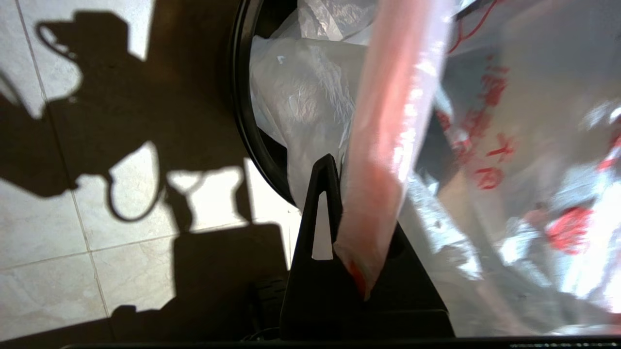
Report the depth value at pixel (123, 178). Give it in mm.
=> Approximately 434mm.
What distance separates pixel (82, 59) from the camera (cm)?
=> Approximately 37.7cm.
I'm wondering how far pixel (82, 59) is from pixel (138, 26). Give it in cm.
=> Approximately 7.8cm.
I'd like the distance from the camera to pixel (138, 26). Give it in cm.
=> Approximately 39.0cm.
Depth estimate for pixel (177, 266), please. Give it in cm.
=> Approximately 50.5cm.
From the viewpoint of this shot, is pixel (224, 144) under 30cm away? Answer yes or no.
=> No.
